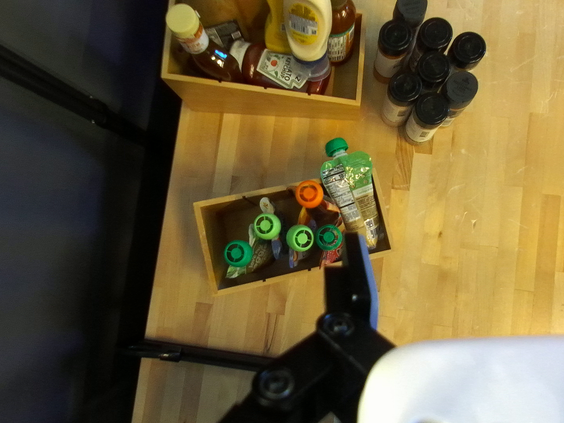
Operator: Camera-wise, point <80, 398> or point <522, 63>, which is closer?
Robot: Point <522, 63>
Operator: How much distance separates the camera from point <287, 91> in centimeters?
Robot: 58.3 centimetres
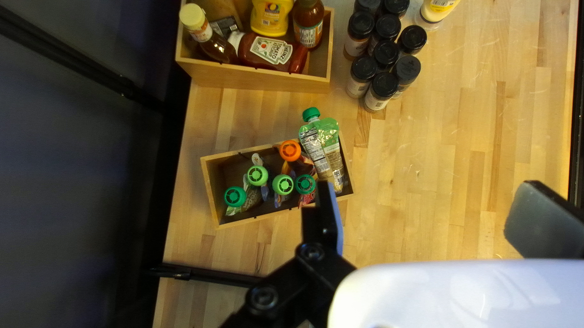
Operator: Camera-wise, point <135, 139> or point <468, 179>, which is closer?
Robot: Point <468, 179>
Operator: How much distance separates the camera from point <318, 164> in centimeters?
Robot: 57.7 centimetres
